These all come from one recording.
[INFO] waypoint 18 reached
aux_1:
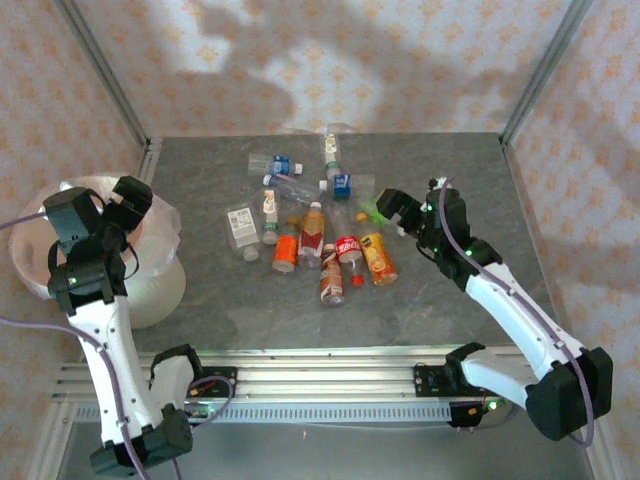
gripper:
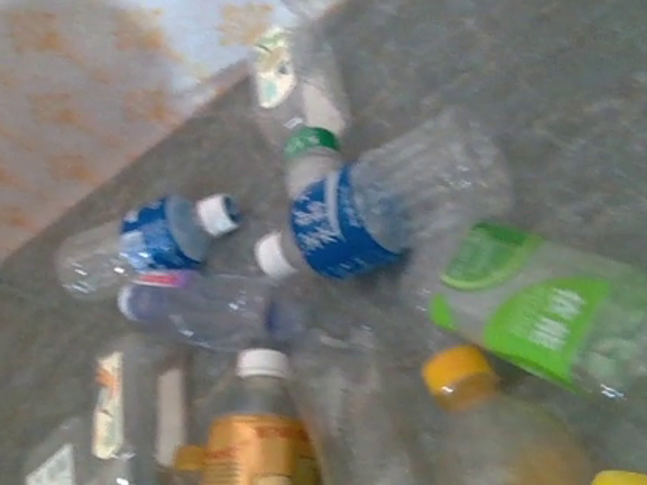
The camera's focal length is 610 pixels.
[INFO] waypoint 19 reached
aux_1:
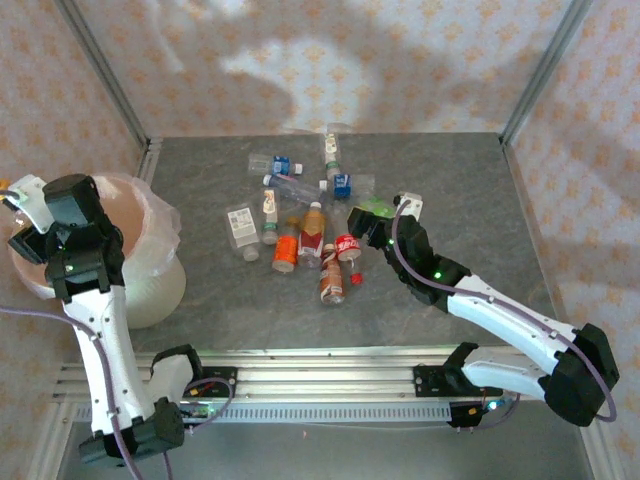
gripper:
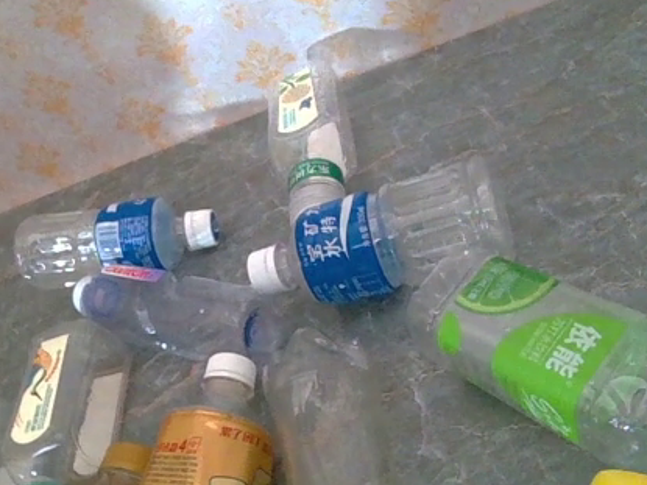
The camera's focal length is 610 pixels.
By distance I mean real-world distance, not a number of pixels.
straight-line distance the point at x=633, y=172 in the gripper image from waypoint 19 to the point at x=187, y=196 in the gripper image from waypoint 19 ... 356 millimeters.
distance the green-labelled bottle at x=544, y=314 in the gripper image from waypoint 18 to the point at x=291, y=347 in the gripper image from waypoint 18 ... 178 millimeters.
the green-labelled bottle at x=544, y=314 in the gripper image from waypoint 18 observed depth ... 260 millimeters.
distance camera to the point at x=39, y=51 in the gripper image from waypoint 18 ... 551 millimeters.
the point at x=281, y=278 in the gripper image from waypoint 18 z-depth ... 398 millimeters.
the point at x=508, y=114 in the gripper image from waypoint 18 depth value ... 381 millimeters.
